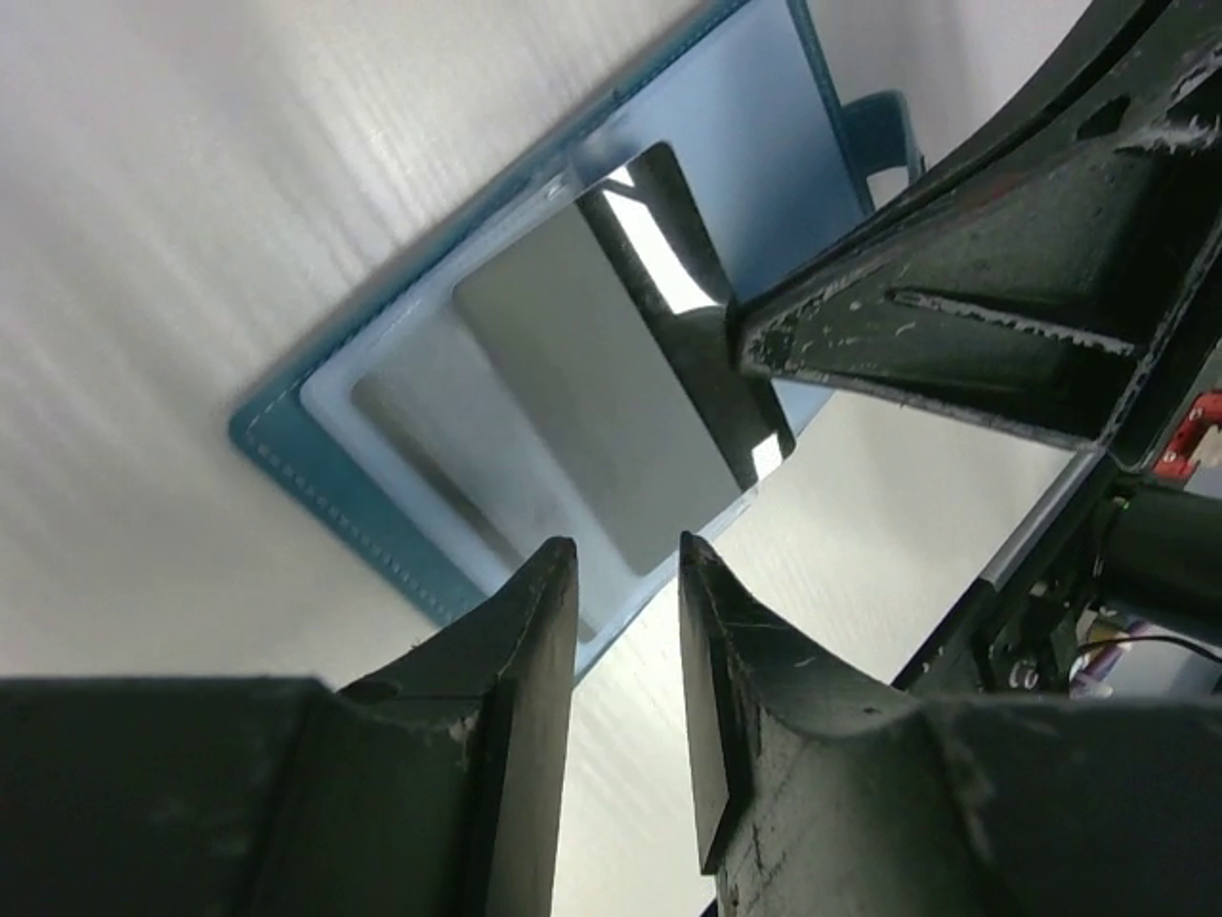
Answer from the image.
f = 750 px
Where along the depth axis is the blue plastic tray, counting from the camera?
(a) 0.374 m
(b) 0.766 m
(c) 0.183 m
c
